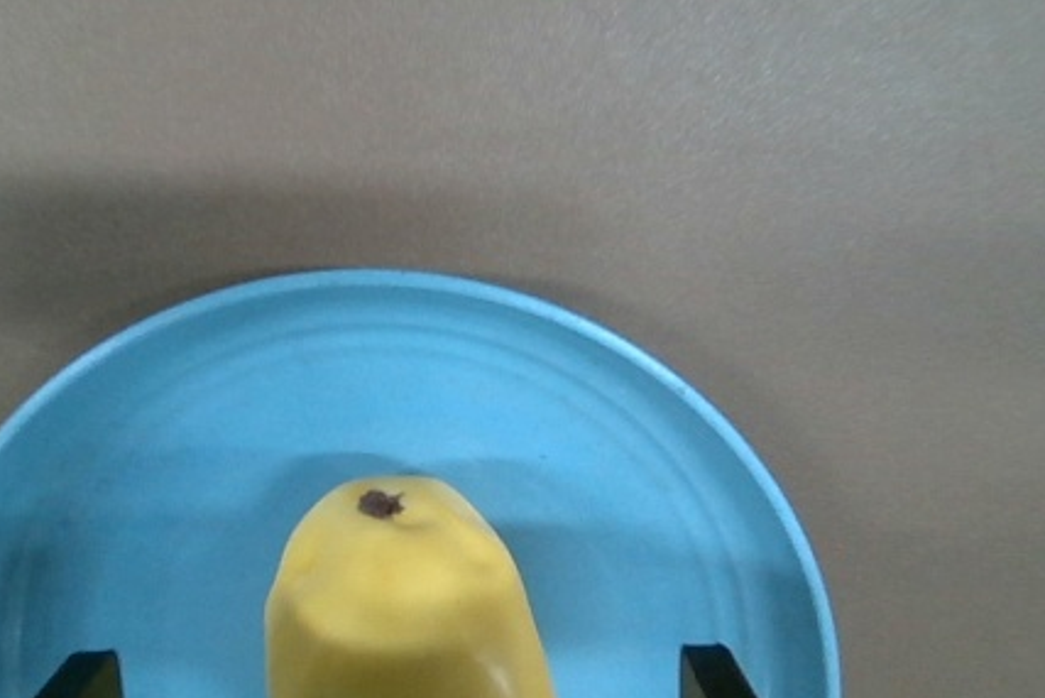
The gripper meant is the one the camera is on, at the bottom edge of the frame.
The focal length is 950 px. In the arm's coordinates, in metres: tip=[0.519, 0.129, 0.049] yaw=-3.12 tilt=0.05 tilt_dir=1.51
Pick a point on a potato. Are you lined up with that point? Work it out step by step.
Potato: pixel (414, 679)
Going straight down, the gripper lands at: (403, 674)
Gap right in the image ≈ 0.003 m
Gap up in the image ≈ 0.007 m
Image right, in the arm's axes = (cos(yaw), sin(yaw)) = (cos(-3.12), sin(-3.12)) = (-1.000, -0.022)
Image up, in the arm's axes = (-sin(yaw), cos(yaw)) = (0.022, -1.000)
Move = gap right × image right + gap up × image up = 0.003 × (-1.000, -0.022) + 0.007 × (0.022, -1.000) = (-0.003, -0.007) m
Goal = tip + move = (0.519, 0.129) + (-0.003, -0.007) = (0.516, 0.122) m
Distance to move = √((-0.003)² + (-0.007)²) = 0.008 m
Lined up (within 0.02 m)? 0.008 < 0.02, so yes
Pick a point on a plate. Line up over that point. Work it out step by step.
Plate: pixel (121, 500)
Going straight down, the gripper lands at: (403, 674)
Gap right in the image ≈ -0.061 m
Gap up in the image ≈ 0.018 m
Image right, in the arm's axes = (cos(yaw), sin(yaw)) = (cos(-3.12), sin(-3.12)) = (-1.000, -0.022)
Image up, in the arm's axes = (-sin(yaw), cos(yaw)) = (0.022, -1.000)
Move = gap right × image right + gap up × image up = -0.061 × (-1.000, -0.022) + 0.018 × (0.022, -1.000) = (0.061, -0.017) m
Goal = tip + move = (0.519, 0.129) + (0.061, -0.017) = (0.580, 0.112) m
Distance to move = √(0.061² + (-0.017)²) = 0.063 m
Lined up already (within 0.02 m)? 0.063 ≥ 0.02, so no
